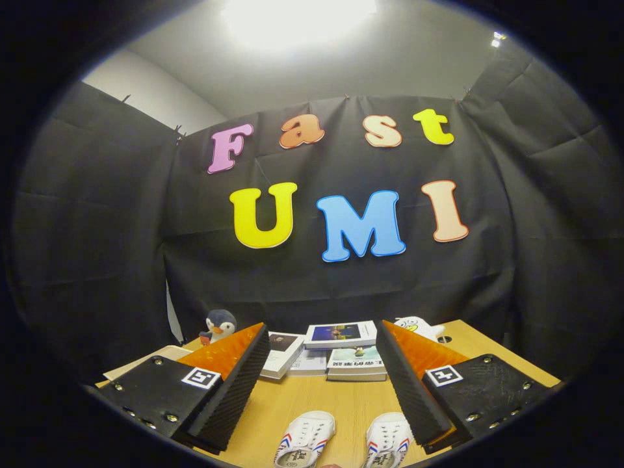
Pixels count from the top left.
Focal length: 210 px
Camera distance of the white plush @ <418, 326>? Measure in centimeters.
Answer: 47.0 centimeters
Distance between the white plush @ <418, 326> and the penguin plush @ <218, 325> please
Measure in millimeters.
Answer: 590 millimeters
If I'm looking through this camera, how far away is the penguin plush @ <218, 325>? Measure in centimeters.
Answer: 56.4 centimeters
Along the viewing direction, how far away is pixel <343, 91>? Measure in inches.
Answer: 66.7 inches
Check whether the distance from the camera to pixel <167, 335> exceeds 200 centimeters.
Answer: No
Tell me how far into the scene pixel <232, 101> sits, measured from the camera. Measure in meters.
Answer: 1.821 meters
